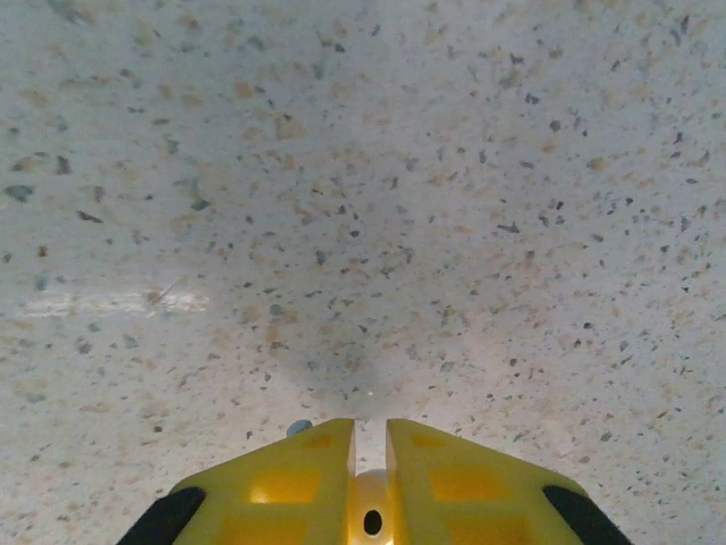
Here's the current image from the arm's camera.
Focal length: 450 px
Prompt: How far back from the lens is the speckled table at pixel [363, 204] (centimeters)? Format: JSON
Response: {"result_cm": 9.1}

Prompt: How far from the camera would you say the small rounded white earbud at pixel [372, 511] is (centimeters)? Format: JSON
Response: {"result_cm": 8.6}

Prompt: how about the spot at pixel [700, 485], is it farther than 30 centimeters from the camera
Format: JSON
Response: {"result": false}

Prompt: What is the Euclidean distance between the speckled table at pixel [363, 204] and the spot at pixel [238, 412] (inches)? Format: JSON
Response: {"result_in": 2.4}

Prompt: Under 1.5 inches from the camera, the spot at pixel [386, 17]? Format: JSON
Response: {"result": false}

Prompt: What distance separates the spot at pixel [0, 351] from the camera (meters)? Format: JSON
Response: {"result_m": 0.094}

